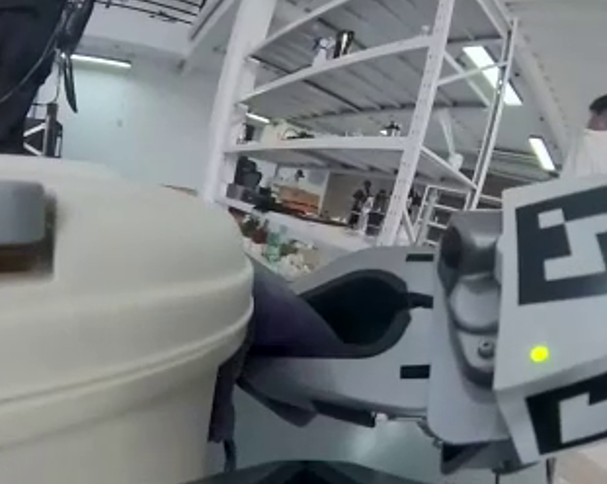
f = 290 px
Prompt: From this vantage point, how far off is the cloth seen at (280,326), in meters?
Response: 0.13 m

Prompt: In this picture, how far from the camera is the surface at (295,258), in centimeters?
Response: 231 cm

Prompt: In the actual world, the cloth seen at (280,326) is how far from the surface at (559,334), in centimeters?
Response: 11 cm

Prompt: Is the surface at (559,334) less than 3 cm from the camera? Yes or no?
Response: no

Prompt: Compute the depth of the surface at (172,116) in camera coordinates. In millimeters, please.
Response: 5071 mm

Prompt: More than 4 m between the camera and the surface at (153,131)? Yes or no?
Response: yes

